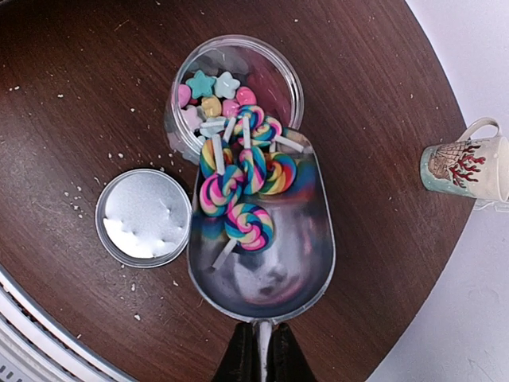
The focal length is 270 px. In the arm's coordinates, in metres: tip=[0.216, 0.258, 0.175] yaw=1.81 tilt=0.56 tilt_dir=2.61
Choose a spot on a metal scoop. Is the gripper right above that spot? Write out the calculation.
Metal scoop: at (264, 288)
Spot straight below the gripper: (191, 245)
Gap right in the image ≈ 0.004 m
Gap up in the image ≈ 0.017 m, after correcting for the viewing angle (in raw pixels, the point is below the landing spot)
Image right, in the arm's axes = (cos(yaw), sin(yaw)) = (cos(1.81), sin(1.81)) = (-0.237, 0.972)
Image up, in the arm's axes = (-sin(yaw), cos(yaw)) = (-0.972, -0.237)
Move = gap right × image right + gap up × image up = 0.004 × (-0.237, 0.972) + 0.017 × (-0.972, -0.237) = (-0.017, 0.000) m
Goal = tip + move = (0.216, 0.258) + (-0.017, 0.000) = (0.199, 0.258) m
Length of the move = √((-0.017)² + 0.000²) = 0.017 m
Lined up (within 0.02 m)? 0.017 < 0.02, so yes
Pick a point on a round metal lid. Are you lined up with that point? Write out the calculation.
Round metal lid: at (144, 207)
Spot straight below the gripper: (191, 245)
Gap right in the image ≈ -0.042 m
Gap up in the image ≈ 0.038 m
Image right, in the arm's axes = (cos(yaw), sin(yaw)) = (cos(1.81), sin(1.81)) = (-0.237, 0.972)
Image up, in the arm's axes = (-sin(yaw), cos(yaw)) = (-0.972, -0.237)
Move = gap right × image right + gap up × image up = -0.042 × (-0.237, 0.972) + 0.038 × (-0.972, -0.237) = (-0.027, -0.050) m
Goal = tip + move = (0.216, 0.258) + (-0.027, -0.050) = (0.189, 0.208) m
Length of the move = √((-0.027)² + (-0.050)²) = 0.057 m
Lined up (within 0.02 m)? 0.057 ≥ 0.02, so no
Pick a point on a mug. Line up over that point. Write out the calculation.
Mug: at (467, 167)
Spot straight below the gripper: (191, 245)
Gap right in the image ≈ 0.344 m
Gap up in the image ≈ 0.077 m
Image right, in the arm's axes = (cos(yaw), sin(yaw)) = (cos(1.81), sin(1.81)) = (-0.237, 0.972)
Image up, in the arm's axes = (-sin(yaw), cos(yaw)) = (-0.972, -0.237)
Move = gap right × image right + gap up × image up = 0.344 × (-0.237, 0.972) + 0.077 × (-0.972, -0.237) = (-0.156, 0.316) m
Goal = tip + move = (0.216, 0.258) + (-0.156, 0.316) = (0.060, 0.574) m
Length of the move = √((-0.156)² + 0.316²) = 0.352 m
Lined up before the move (within 0.02 m)? 0.352 ≥ 0.02, so no
